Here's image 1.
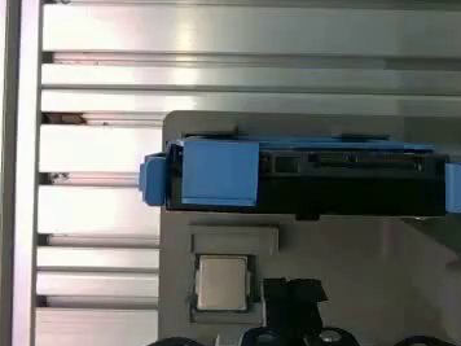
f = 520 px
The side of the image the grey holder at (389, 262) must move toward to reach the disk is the left.
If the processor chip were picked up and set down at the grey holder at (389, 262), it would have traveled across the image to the right.
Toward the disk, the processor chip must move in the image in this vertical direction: up.
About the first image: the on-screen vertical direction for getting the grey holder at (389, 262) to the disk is up
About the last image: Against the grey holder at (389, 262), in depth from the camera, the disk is closer.
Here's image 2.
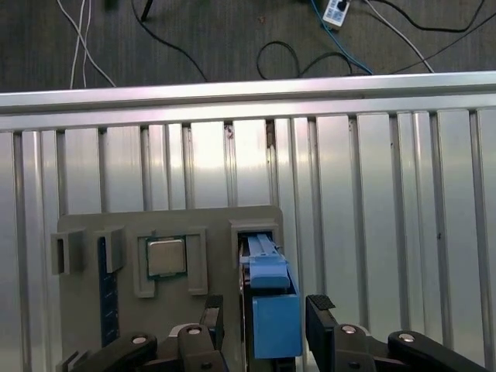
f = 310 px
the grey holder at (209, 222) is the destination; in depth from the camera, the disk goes farther
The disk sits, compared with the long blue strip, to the right in the photo.
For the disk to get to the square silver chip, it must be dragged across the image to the left.
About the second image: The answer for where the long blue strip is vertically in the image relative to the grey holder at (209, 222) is down.
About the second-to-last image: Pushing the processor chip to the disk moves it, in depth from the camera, closer
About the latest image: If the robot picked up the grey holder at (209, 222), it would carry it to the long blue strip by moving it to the left in the frame.
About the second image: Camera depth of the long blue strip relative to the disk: farther.
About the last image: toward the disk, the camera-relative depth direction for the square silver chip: closer
